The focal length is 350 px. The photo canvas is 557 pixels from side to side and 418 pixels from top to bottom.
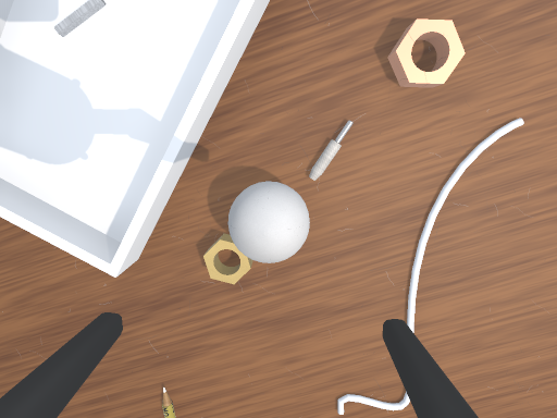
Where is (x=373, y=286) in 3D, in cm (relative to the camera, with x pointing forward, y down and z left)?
(28.5, 6.3, -7.7)

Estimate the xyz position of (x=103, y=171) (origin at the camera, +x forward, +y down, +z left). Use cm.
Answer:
(27.0, -2.9, 13.3)

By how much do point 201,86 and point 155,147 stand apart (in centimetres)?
6.9

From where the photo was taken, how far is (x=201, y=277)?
0.946 ft

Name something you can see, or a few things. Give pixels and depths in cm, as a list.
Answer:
- nut (222,269): 27.6 cm
- tray (108,114): 26.0 cm
- plug (329,154): 25.5 cm
- ball (269,222): 21.9 cm

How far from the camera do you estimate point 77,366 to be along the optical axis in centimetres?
8.9

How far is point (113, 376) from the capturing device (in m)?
0.31

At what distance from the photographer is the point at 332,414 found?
0.31m

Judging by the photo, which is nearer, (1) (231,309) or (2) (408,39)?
(2) (408,39)

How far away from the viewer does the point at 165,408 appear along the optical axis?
0.31 metres

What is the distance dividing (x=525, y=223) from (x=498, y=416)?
172 mm

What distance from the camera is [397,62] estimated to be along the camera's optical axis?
235 mm

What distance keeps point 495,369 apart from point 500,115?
0.21 m

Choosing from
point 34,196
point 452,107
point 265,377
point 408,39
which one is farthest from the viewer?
point 265,377

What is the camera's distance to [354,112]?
0.26 metres

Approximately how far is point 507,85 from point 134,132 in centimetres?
27.1

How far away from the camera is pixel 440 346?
0.29 m
